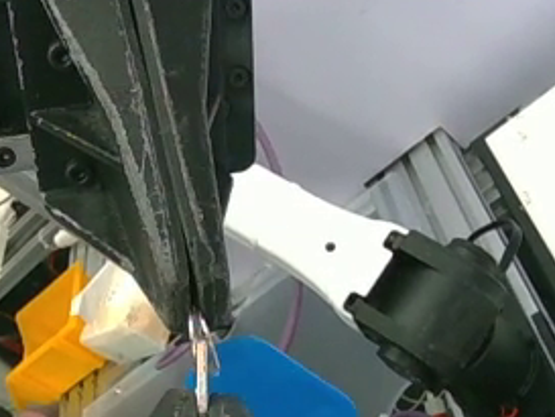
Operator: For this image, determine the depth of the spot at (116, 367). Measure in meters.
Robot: 0.951 meters.
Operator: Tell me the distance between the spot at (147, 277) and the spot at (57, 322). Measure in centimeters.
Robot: 86.9 centimeters.
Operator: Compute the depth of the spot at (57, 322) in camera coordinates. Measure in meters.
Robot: 0.985 meters.
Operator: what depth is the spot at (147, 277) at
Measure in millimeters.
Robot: 163 millimeters.
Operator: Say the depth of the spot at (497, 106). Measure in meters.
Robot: 0.790 meters.
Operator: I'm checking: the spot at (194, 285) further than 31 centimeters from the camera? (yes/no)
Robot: No.
